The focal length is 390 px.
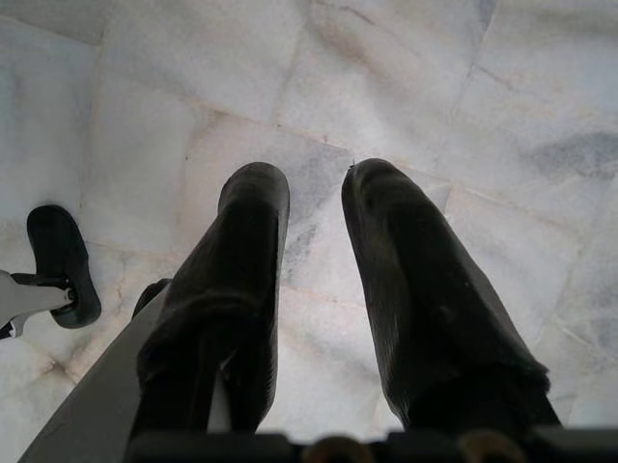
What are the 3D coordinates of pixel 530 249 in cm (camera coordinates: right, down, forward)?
(39.8, 4.6, 70.1)

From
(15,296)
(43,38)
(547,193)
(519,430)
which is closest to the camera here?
(519,430)

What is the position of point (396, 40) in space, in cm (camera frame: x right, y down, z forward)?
(14.2, -29.8, 63.7)

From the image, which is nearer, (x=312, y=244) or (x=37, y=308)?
(x=37, y=308)

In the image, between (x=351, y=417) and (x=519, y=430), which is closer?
(x=519, y=430)

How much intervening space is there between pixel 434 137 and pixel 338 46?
0.216 metres

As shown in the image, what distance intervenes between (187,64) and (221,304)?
61.4 centimetres

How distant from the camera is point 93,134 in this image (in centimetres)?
60.4

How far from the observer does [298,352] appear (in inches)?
26.58

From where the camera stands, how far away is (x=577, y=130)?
26.84 inches

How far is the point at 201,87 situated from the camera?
0.613 metres

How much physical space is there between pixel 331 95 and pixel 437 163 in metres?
0.213

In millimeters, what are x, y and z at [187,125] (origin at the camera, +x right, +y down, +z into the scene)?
(-190, -154, 616)

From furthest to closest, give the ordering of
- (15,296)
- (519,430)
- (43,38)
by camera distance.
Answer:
(43,38) > (15,296) > (519,430)

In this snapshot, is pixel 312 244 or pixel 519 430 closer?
pixel 519 430

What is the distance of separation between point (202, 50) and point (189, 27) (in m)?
0.039

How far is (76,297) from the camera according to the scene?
59.4 cm

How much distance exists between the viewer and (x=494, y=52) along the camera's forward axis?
0.655 m

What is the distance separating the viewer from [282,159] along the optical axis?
63.5 cm

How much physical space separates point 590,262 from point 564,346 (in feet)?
0.536

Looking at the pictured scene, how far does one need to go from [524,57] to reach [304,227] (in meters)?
0.469

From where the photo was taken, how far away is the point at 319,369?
26.80 inches

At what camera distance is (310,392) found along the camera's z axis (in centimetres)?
68.4
